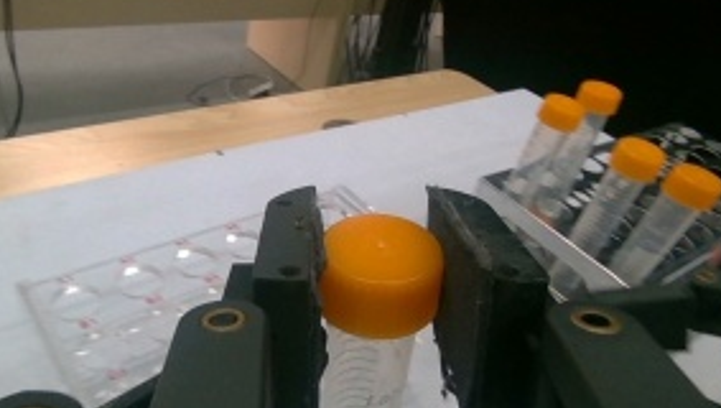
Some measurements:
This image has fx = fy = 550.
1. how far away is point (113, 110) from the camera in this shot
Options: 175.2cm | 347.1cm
175.2cm
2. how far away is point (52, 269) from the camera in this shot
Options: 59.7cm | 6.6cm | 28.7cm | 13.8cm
28.7cm
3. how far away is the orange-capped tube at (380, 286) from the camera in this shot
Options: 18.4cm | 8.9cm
8.9cm
